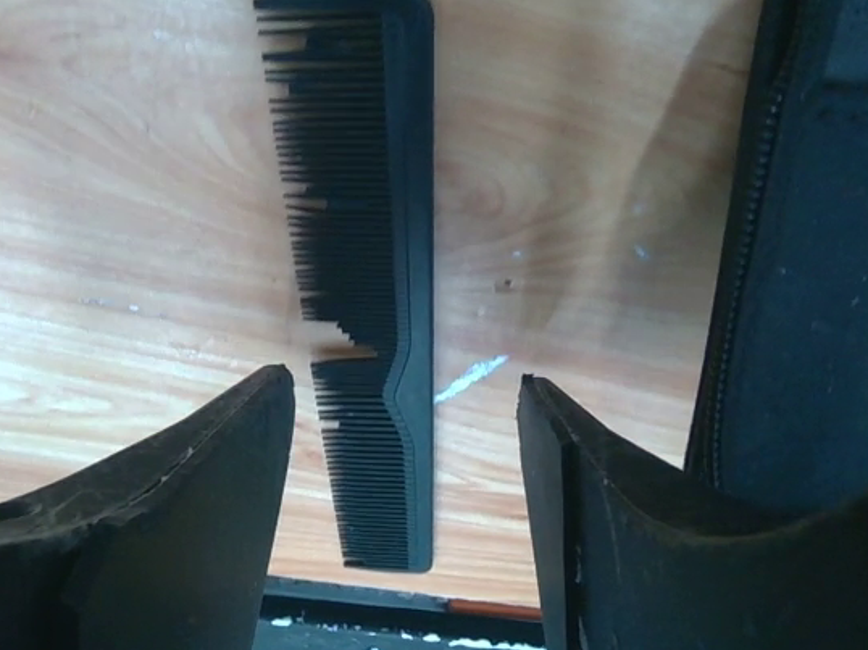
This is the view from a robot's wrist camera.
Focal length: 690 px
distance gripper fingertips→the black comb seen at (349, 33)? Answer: about 7.3 cm
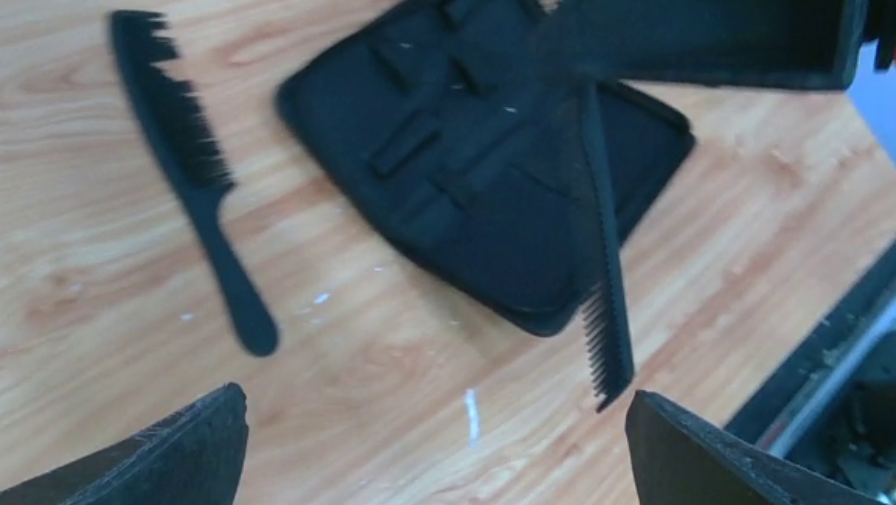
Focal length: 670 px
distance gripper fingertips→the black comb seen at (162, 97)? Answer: about 29.1 cm
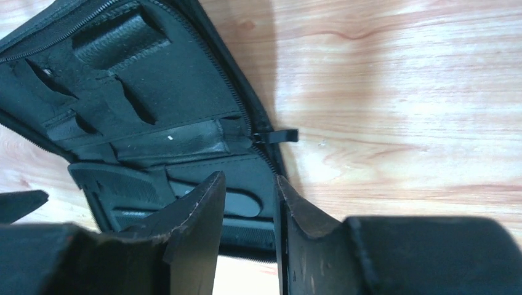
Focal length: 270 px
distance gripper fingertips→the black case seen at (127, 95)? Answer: about 10.1 cm
